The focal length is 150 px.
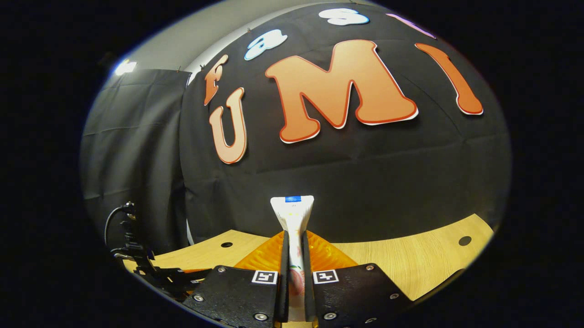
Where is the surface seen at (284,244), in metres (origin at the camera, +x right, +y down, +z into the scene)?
(-0.008, 0.072, 0.107)

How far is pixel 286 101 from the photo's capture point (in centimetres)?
36.6

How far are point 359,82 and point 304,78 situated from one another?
0.492ft

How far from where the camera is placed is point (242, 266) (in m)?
0.069

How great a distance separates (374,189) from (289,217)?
0.255 m

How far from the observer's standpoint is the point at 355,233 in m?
0.346

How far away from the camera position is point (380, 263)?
236 millimetres

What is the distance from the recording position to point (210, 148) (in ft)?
2.094

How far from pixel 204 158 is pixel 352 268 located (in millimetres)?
793

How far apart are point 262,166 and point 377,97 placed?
394 mm

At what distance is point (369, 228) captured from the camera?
1.068 feet

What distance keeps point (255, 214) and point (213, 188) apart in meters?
0.311

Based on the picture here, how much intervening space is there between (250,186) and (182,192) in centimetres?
52.4

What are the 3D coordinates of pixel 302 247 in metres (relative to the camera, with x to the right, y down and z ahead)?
(0.007, 0.074, 0.104)

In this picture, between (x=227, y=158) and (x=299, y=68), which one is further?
(x=227, y=158)

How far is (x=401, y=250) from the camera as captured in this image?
0.247 meters

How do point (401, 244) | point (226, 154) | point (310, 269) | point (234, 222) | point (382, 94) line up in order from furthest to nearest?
point (234, 222)
point (226, 154)
point (401, 244)
point (382, 94)
point (310, 269)

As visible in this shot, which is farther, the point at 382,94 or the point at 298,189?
the point at 298,189

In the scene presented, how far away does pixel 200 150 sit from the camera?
0.662m

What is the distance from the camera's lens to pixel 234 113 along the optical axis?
485 millimetres

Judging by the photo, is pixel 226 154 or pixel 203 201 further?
pixel 203 201

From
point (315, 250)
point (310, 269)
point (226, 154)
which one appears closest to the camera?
point (310, 269)

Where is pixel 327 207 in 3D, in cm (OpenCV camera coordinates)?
(9.2, 11.9, 37.4)
